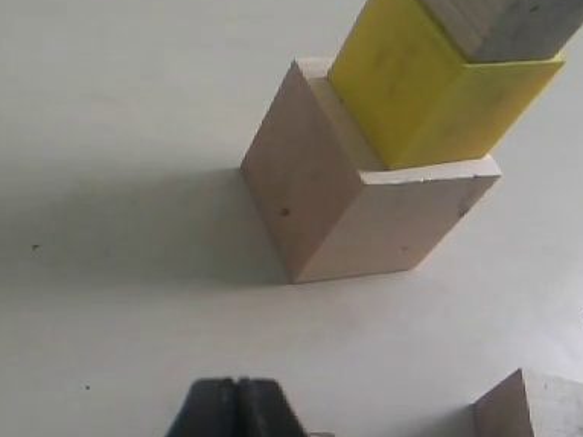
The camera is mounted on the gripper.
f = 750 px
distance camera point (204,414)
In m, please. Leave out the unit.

0.10

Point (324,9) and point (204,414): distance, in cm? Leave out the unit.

48

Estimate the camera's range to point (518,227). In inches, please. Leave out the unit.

19

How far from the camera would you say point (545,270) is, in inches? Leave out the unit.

18

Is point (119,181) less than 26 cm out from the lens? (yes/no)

No

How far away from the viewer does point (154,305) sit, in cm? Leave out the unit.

33

